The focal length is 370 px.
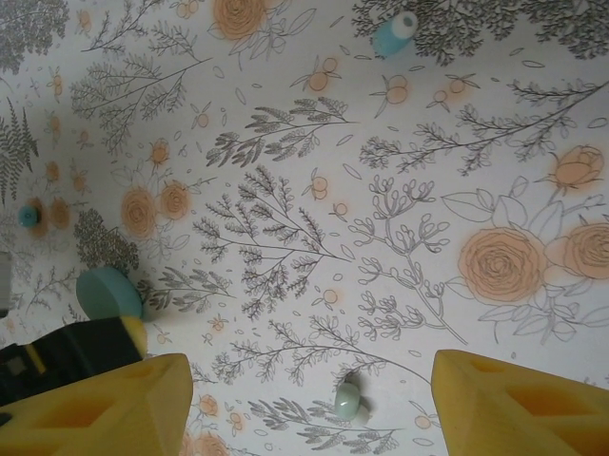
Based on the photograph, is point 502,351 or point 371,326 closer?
point 502,351

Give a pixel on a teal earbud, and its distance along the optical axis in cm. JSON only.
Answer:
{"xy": [392, 36], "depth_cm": 18.0}

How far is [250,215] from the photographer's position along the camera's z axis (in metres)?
0.250

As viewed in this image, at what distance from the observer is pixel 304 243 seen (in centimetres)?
23.5

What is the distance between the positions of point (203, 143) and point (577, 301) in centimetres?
23.8

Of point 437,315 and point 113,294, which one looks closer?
point 437,315

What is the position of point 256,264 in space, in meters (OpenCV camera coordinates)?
(-0.035, 0.025, 0.253)

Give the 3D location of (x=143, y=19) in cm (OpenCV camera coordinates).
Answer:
(-12.1, -15.4, 27.2)

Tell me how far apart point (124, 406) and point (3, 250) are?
0.446 meters

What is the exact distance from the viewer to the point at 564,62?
165mm

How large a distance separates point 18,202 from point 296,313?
0.326 meters

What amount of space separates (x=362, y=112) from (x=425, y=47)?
0.149ft

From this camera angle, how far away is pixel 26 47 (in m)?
0.338

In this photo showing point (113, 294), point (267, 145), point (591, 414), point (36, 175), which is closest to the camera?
point (591, 414)

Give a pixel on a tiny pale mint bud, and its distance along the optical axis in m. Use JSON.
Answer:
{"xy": [349, 402], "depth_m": 0.221}

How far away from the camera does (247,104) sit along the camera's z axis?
24.1 centimetres

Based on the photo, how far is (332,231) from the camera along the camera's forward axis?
22.6cm

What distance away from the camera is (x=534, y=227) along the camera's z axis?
0.178 meters

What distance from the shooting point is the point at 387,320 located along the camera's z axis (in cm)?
21.7
